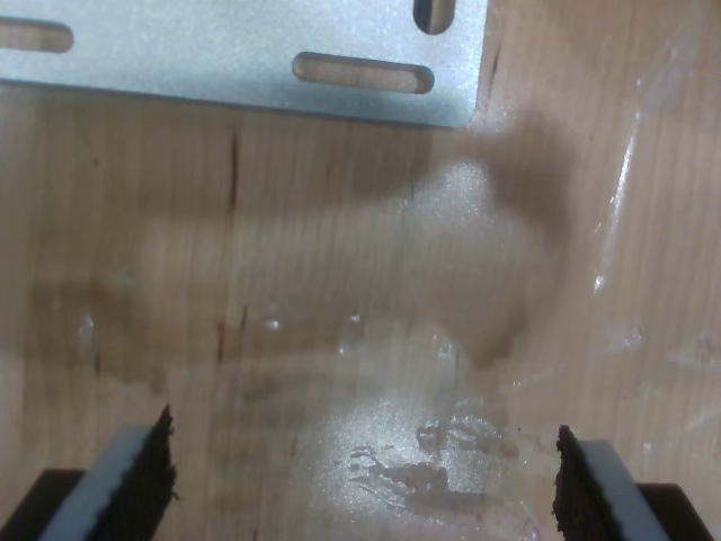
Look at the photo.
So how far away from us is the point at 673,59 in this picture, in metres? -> about 0.163 metres
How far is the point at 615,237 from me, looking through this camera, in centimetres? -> about 17.1 centimetres
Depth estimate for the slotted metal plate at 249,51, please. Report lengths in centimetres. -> about 14.8 centimetres
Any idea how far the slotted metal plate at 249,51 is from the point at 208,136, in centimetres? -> about 2.1 centimetres
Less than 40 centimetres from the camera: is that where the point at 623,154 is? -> yes
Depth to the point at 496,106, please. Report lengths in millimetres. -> about 161 millimetres
